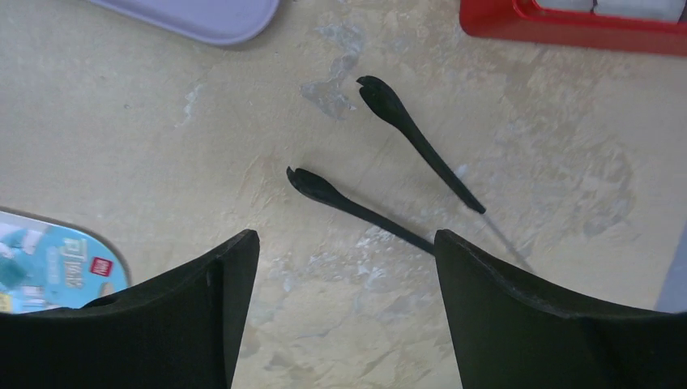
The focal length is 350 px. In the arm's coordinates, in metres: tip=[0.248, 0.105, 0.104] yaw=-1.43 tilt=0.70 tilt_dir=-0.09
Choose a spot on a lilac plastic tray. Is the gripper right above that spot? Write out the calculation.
Lilac plastic tray: pixel (220, 22)
Where the gripper would land: (323, 195)
Offset right in the image ≈ -0.057 m
Offset up in the image ≈ 0.104 m
Image right, in the arm's axes = (cos(yaw), sin(yaw)) = (cos(-1.43), sin(-1.43)) = (0.140, -0.990)
Image up, in the arm's axes = (-sin(yaw), cos(yaw)) = (0.990, 0.140)
Move = offset right × image right + offset up × image up = -0.057 × (0.140, -0.990) + 0.104 × (0.990, 0.140) = (0.095, 0.071) m
New position = tip + move = (0.248, 0.105) + (0.095, 0.071) = (0.343, 0.176) m
Distance to move = √(0.095² + 0.071²) = 0.119 m
Lined up (within 0.02 m)? 0.119 ≥ 0.02, so no
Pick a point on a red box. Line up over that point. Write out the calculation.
Red box: pixel (501, 19)
Where the gripper would land: (323, 195)
Offset right in the image ≈ 0.099 m
Offset up in the image ≈ 0.104 m
Image right, in the arm's axes = (cos(yaw), sin(yaw)) = (cos(-1.43), sin(-1.43)) = (0.140, -0.990)
Image up, in the arm's axes = (-sin(yaw), cos(yaw)) = (0.990, 0.140)
Move = offset right × image right + offset up × image up = 0.099 × (0.140, -0.990) + 0.104 × (0.990, 0.140) = (0.117, -0.083) m
New position = tip + move = (0.248, 0.105) + (0.117, -0.083) = (0.365, 0.022) m
Distance to move = √(0.117² + (-0.083)²) = 0.143 m
Lined up already (within 0.02 m)? 0.143 ≥ 0.02, so no
